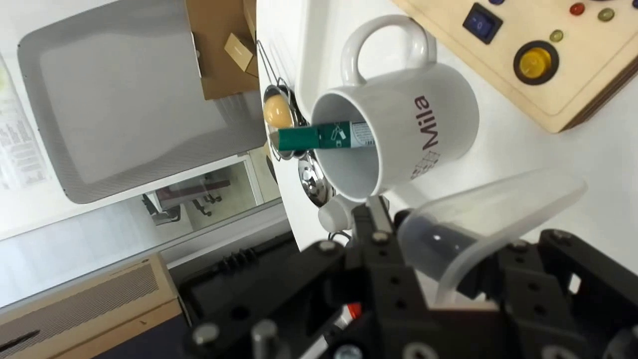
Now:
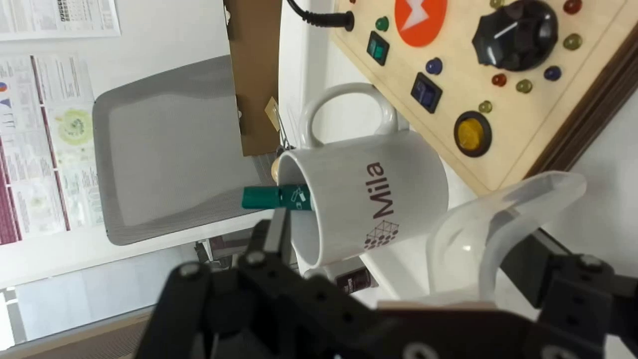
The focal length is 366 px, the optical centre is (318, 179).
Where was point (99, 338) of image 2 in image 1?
[73, 299]
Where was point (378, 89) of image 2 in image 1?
[417, 21]
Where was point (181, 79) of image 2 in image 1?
[121, 15]
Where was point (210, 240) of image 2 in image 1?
[157, 191]
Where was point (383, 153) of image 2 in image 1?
[423, 86]
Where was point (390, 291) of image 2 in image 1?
hidden
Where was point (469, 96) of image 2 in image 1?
[536, 26]
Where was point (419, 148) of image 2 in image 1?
[454, 80]
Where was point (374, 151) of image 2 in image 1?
[416, 85]
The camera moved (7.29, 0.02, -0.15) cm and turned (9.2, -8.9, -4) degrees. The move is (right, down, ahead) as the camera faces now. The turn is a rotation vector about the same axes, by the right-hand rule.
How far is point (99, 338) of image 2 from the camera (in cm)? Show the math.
Match in image 1: (73, 299)
Lens distortion: small
Without the rotation = (73, 299) rotated by (-9.2, 8.9, 4) degrees = (127, 338)
Shift in x = 127 − 99 = 28 px
Pixels from centre = 127 − 318 = -191 px
Depth = (focal length × move right − pixels from centre × move ahead) / shift = (366 × 7.29 − (-191) × (-0.15)) / 28 = (2668.14 − 28.65) / 28 = 2639.49 / 28 = 94.3 cm
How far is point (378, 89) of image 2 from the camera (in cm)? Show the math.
Match in image 1: (417, 21)
Lens distortion: small
Without the rotation = (417, 21) rotated by (-9.2, 8.9, 4) degrees = (483, 89)
Shift in x = 483 − 378 = 105 px
Pixels from centre = 483 − 318 = 165 px
Depth = (focal length × move right − pixels from centre × move ahead) / shift = (366 × 7.29 − 165 × (-0.15)) / 105 = (2668.14 − (-24.75)) / 105 = 2692.89 / 105 = 25.6 cm
